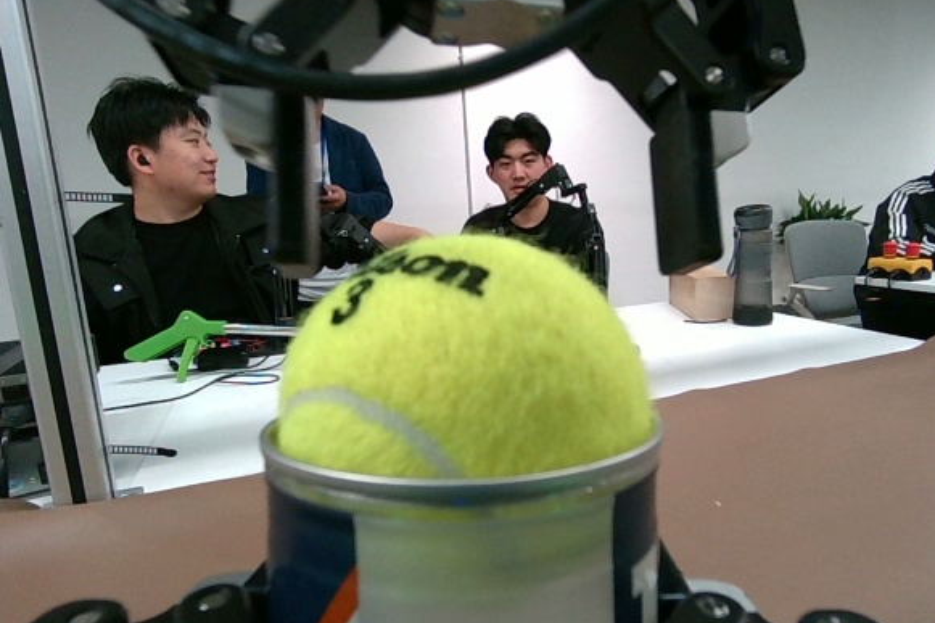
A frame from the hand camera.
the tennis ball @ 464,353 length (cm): 5.8
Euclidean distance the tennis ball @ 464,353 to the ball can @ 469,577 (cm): 3.1
